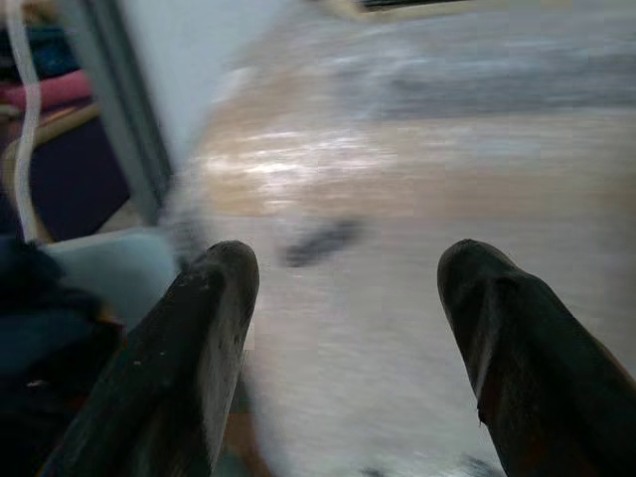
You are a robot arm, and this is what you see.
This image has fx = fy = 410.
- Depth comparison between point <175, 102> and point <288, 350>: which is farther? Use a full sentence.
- For point <175, 102> versus point <288, 350>, the deeper object is point <175, 102>.
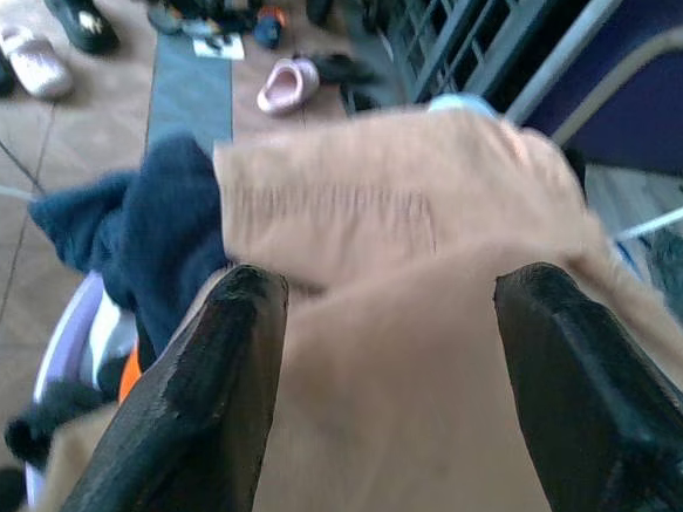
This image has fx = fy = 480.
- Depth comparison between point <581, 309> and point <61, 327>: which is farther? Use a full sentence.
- For point <581, 309> versus point <61, 327>, the deeper object is point <61, 327>.
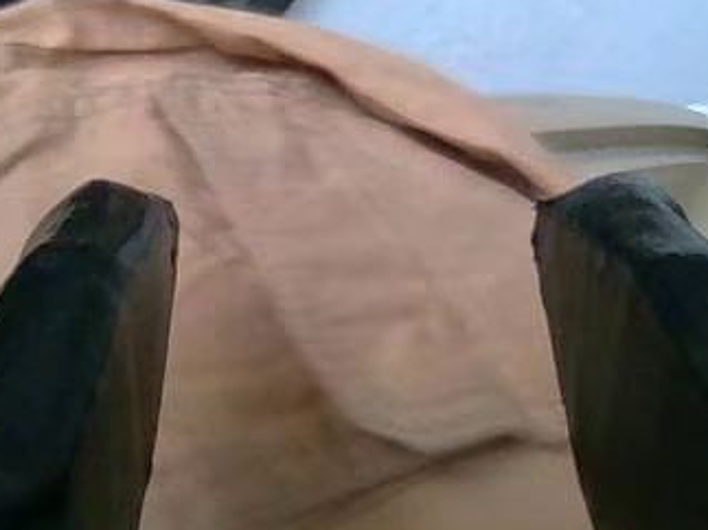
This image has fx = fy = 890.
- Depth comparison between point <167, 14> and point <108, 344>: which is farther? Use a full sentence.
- For point <167, 14> versus point <108, 344>, the deeper object is point <167, 14>.
